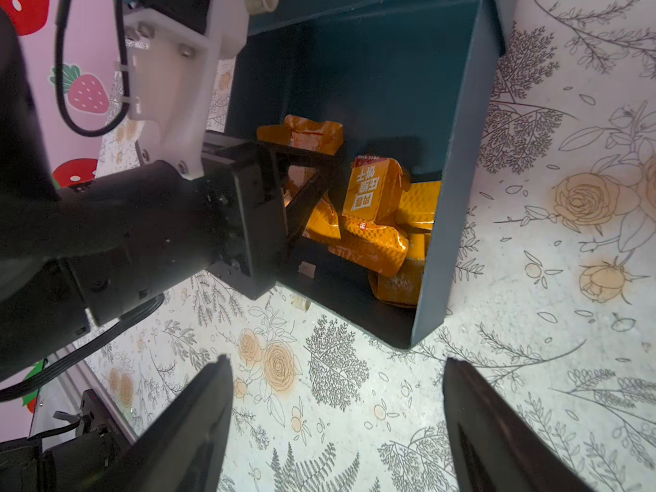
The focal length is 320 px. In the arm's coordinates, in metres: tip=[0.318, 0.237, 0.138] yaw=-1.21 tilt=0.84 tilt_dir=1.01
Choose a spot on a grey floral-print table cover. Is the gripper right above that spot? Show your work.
Grey floral-print table cover: pixel (623, 302)
Going straight down, the gripper lands at: (425, 333)
Error right in the image ≈ 0.084 m
Error up in the image ≈ 0.015 m
Image right, in the arm's axes = (cos(yaw), sin(yaw)) = (cos(-1.21), sin(-1.21)) = (0.353, -0.936)
Image up, in the arm's axes = (-sin(yaw), cos(yaw)) = (0.936, 0.353)
Move = error right * image right + error up * image up = 0.084 * (0.353, -0.936) + 0.015 * (0.936, 0.353) = (0.044, -0.073) m
New position = tip + move = (0.318, 0.237) + (0.044, -0.073) = (0.362, 0.164) m
Distance to move = sqrt(0.044^2 + (-0.073)^2) = 0.085 m
Lined up (within 0.02 m)? 0.085 >= 0.02, so no
